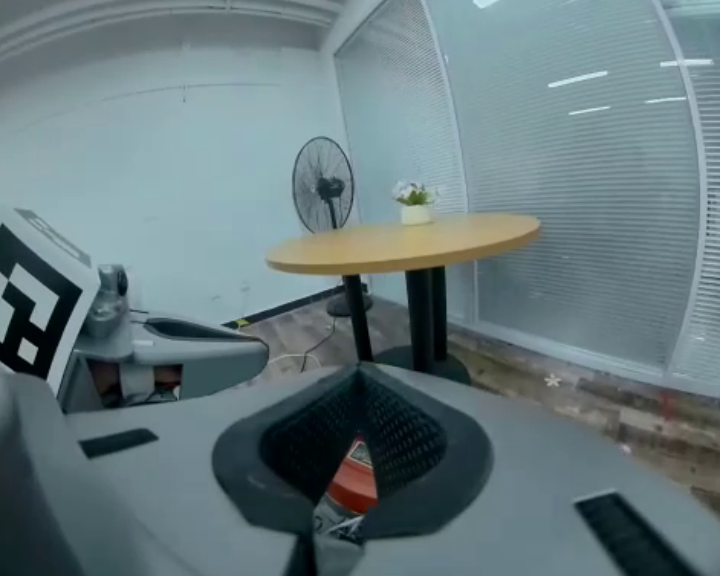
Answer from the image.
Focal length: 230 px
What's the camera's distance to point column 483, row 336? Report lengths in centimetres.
Approximately 138.1 cm.

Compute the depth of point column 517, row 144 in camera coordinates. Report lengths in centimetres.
I'd estimate 79.4 cm.

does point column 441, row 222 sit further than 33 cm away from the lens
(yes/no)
Yes.

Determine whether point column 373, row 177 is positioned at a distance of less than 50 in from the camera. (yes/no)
No.

